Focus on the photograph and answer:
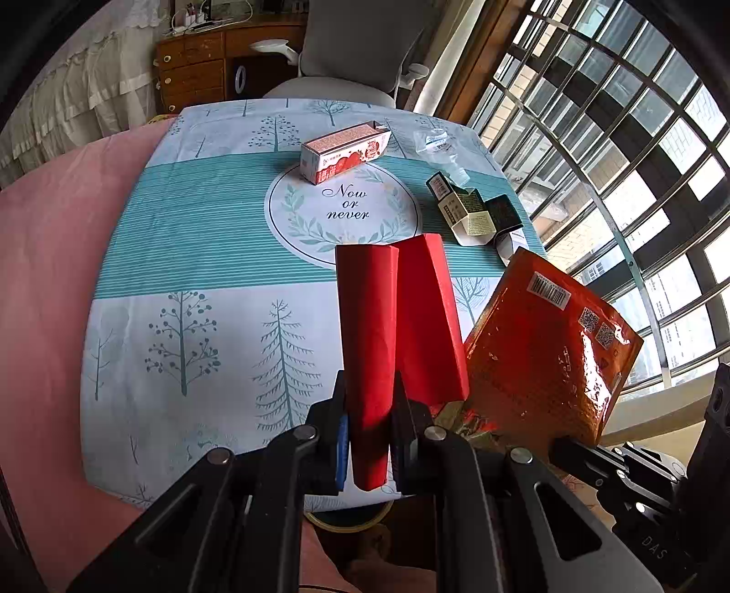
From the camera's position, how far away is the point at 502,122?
0.869 m

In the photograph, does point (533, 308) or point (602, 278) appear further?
point (602, 278)

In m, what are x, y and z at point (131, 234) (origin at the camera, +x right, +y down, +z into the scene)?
(-0.292, -0.093, 0.254)

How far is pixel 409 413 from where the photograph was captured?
9.1 centimetres

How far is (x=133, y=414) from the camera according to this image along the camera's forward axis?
0.186 meters

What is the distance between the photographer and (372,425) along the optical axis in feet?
0.306

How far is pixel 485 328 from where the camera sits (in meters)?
0.158

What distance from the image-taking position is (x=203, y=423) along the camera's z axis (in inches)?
8.03

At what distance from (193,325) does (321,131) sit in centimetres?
36.2

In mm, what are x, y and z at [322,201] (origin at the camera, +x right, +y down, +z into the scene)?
(-51, -133, 330)

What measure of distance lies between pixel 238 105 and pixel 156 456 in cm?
57.4

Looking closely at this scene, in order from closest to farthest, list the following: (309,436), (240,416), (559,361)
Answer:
1. (309,436)
2. (559,361)
3. (240,416)

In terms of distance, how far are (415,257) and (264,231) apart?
0.716 feet

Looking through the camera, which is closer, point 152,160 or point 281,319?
point 281,319

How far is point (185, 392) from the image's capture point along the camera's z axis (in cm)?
21.0

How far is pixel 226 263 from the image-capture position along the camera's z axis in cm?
27.0

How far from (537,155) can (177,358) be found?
74.69 inches

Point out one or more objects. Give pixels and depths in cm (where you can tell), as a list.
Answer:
- orange bag [548, 347]: 13.5 cm
- folded red paper wrapper [393, 319]: 9.0 cm
- grey chair [347, 50]
- table [183, 237]: 27.0 cm
- clear plastic wrapper [434, 142]
- pink cover [50, 274]
